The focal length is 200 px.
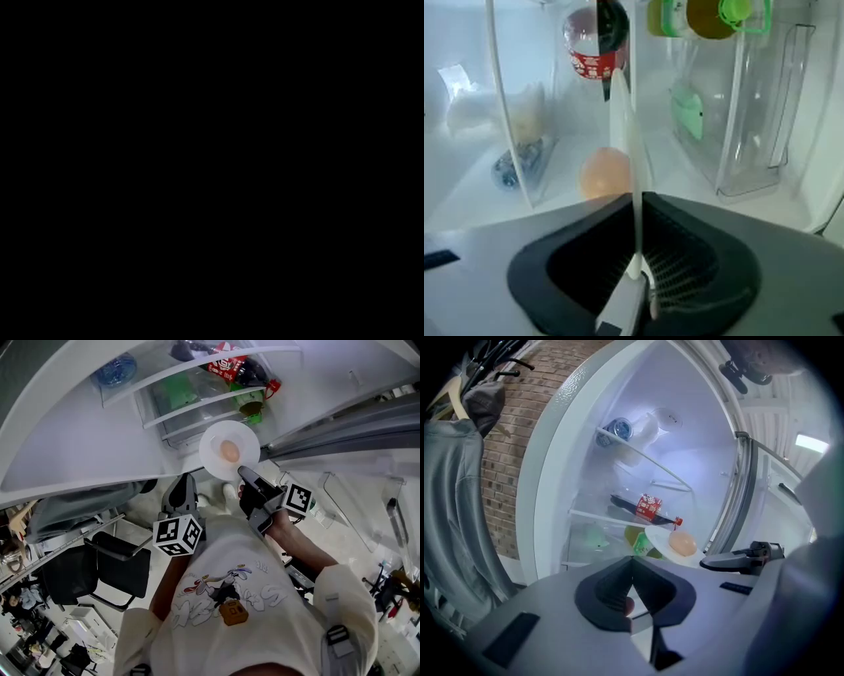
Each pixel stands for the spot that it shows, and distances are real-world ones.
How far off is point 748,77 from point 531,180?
460 mm

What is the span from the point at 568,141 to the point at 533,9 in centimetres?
38.2

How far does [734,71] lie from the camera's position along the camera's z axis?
0.28 metres

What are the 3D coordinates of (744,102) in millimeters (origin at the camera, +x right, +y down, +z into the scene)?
(185, -100, 299)

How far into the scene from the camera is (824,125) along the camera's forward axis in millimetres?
269

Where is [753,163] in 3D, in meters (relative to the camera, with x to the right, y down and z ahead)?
(0.229, 0.003, 0.364)

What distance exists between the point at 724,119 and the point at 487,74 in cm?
63.3

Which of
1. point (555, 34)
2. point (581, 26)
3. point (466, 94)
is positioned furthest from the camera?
point (555, 34)

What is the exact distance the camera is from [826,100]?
0.835ft

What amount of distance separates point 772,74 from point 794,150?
17.2 cm

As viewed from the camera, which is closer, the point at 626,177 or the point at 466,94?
the point at 626,177

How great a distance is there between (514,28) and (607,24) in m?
0.38

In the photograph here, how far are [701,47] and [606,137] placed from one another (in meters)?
0.37

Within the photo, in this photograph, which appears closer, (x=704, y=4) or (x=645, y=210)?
(x=645, y=210)

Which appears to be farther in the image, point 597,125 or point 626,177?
point 597,125

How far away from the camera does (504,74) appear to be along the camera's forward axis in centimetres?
48.2

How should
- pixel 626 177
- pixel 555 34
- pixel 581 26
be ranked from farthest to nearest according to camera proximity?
pixel 555 34 → pixel 581 26 → pixel 626 177

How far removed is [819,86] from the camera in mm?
257

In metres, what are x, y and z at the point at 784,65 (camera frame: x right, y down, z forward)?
(0.255, -0.154, 0.258)

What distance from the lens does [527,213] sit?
37.6 centimetres

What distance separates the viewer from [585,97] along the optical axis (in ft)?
1.77

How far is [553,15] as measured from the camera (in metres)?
0.40

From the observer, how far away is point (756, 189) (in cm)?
38.8
